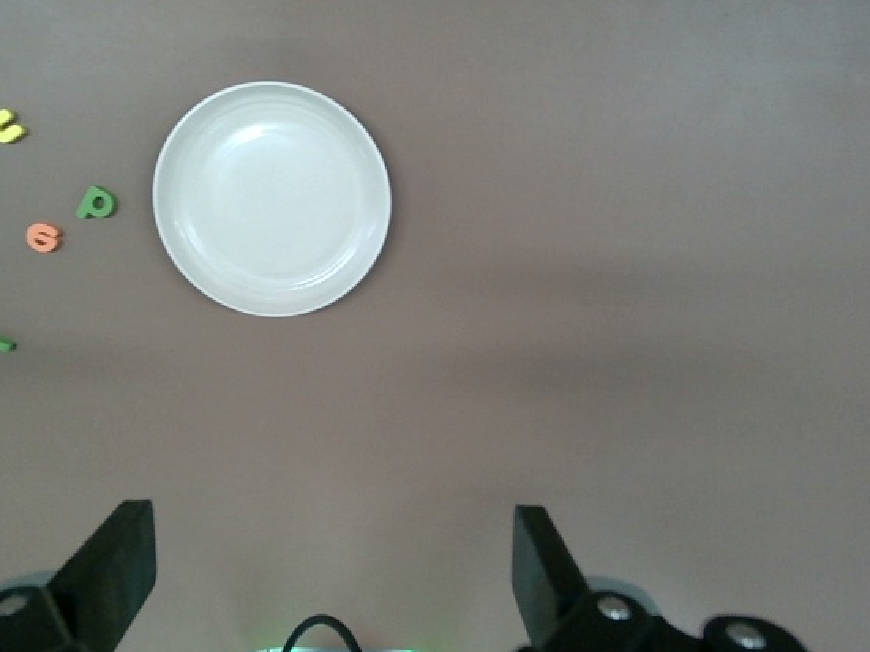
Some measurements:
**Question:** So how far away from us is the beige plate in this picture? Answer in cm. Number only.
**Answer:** 53.7

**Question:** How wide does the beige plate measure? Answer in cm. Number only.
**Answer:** 20.0

